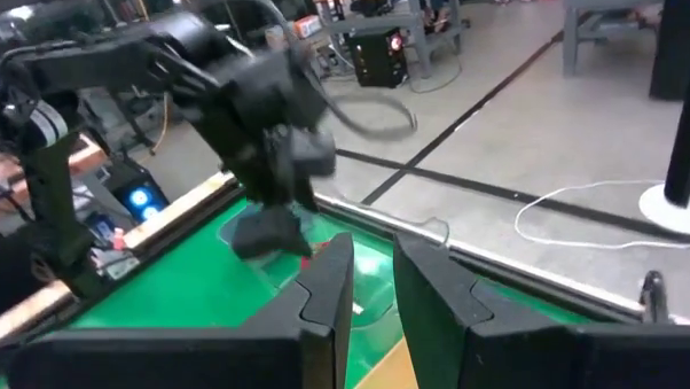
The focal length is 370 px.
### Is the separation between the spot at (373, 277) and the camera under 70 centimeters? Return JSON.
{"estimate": true}

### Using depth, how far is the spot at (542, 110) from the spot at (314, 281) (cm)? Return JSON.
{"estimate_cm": 251.1}

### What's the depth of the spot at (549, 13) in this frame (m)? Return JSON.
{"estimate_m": 3.189}

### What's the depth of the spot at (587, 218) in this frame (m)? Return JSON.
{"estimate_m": 1.580}

